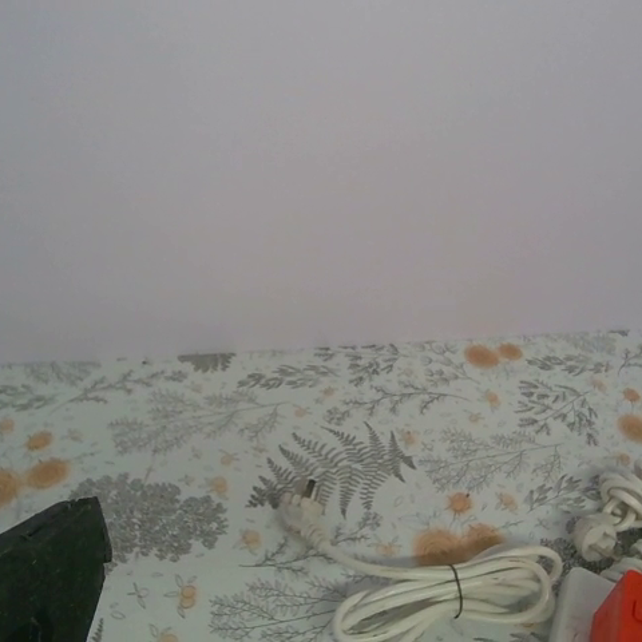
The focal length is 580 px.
1. In what sideways direction, relative to this photo, does the red plug at pixel x=629, y=609 have to be moved to line up with the gripper?
Left.
2. Need to move the gripper away from the white power strip at pixel x=586, y=589 — which way sideways should it go?
Left.
